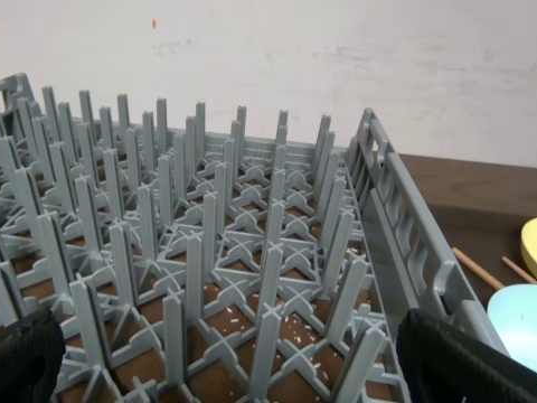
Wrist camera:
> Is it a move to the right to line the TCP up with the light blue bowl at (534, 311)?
Yes.
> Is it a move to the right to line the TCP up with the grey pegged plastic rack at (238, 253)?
Yes.
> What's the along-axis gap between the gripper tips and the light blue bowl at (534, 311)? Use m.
About 0.144 meters.
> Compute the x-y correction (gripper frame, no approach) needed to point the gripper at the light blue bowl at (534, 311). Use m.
Right by 0.241 meters, down by 0.128 meters.
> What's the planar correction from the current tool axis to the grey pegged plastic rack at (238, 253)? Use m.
Right by 0.013 meters, down by 0.120 meters.
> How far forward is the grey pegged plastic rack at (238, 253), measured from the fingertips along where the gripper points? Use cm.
About 21.3 centimeters.
